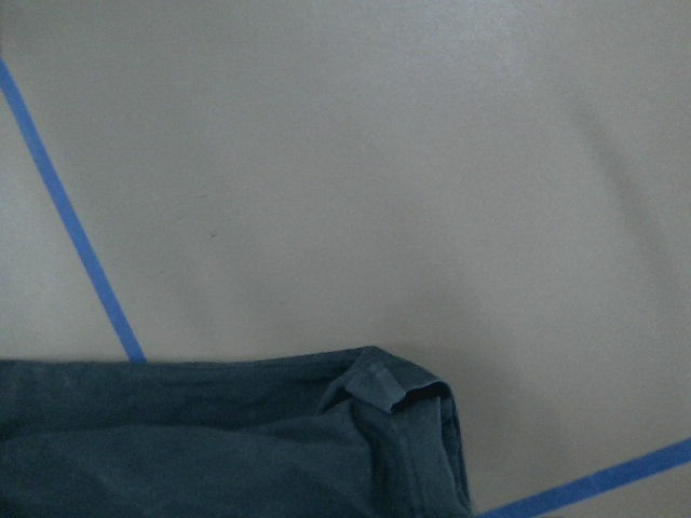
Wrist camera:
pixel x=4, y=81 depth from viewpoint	0.284 meters
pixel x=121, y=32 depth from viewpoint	0.266 meters
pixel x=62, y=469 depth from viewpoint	0.273 meters
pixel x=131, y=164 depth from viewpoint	0.269 meters
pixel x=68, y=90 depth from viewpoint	0.276 meters
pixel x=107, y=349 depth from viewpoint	0.278 meters
